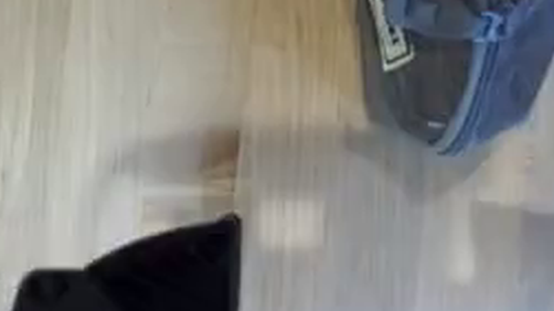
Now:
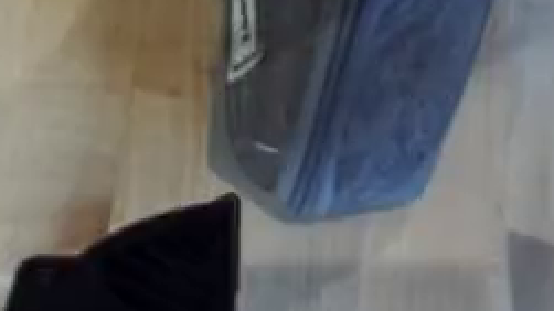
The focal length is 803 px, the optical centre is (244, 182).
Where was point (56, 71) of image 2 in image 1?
[189, 32]
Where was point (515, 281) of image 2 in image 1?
[543, 179]
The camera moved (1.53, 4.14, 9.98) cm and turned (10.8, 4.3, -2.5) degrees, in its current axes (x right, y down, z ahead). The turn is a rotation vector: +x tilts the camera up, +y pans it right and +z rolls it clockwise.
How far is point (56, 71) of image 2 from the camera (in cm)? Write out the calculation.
Match in image 1: (189, 32)
Lens distortion: small
With the camera's turn undone = (189, 32) rotated by (-10.8, -4.3, 2.5) degrees = (133, 181)
Shift in y = 181 - 71 = 110 px
Pixels from centre = 181 - 182 = -1 px
Depth = (focal length · move down - pixels from centre · move ahead) / shift = (803 · 4.14 - (-1) · 9.98) / 110 = (3324.42 - (-9.98)) / 110 = 3334.4 / 110 = 30.3 cm
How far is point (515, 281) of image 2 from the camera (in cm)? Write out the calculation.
Match in image 1: (543, 179)
Lens distortion: small
With the camera's turn undone = (543, 179) rotated by (-10.8, -4.3, 2.5) degrees = (477, 342)
Shift in y = 342 - 281 = 61 px
Pixels from centre = 342 - 182 = 160 px
Depth = (focal length · move down - pixels from centre · move ahead) / shift = (803 · 4.14 - 160 · 9.98) / 61 = (3324.42 - 1596.8) / 61 = 1727.62 / 61 = 28.3 cm
